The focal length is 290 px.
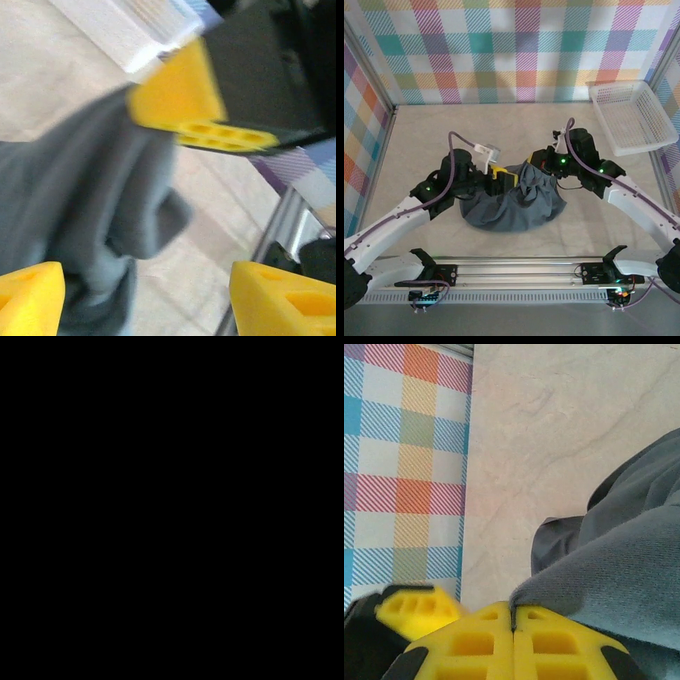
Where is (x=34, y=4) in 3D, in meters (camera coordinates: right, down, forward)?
(-0.245, -0.300, 0.511)

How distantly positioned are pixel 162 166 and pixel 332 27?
89 millimetres

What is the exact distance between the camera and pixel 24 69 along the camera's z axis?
1.376 feet

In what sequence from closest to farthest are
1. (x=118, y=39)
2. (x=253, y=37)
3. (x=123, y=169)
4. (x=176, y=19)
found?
(x=253, y=37) → (x=123, y=169) → (x=118, y=39) → (x=176, y=19)

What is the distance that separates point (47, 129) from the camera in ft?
1.28

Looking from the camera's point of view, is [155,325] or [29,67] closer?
[155,325]

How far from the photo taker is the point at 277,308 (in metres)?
0.07

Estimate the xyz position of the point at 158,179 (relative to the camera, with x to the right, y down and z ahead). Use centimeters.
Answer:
(-0.5, 0.5, 13.5)

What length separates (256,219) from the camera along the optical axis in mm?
567

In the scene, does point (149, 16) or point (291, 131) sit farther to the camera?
point (149, 16)

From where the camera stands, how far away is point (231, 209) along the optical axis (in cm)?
53.7

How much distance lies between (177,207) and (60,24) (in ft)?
1.67

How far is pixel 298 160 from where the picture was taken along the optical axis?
690mm

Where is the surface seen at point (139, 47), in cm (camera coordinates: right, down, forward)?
(-5.0, -20.8, 49.9)

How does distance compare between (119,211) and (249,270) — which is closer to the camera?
(249,270)

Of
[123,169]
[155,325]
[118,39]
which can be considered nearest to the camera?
[123,169]

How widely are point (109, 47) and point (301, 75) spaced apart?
0.49 m

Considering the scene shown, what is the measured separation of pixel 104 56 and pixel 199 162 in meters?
0.27

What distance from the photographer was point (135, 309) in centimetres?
33.1

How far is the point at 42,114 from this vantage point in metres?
0.40

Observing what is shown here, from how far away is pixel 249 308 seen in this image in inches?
3.17

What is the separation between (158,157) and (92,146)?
0.110 ft

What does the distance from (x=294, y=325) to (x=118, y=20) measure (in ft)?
1.68
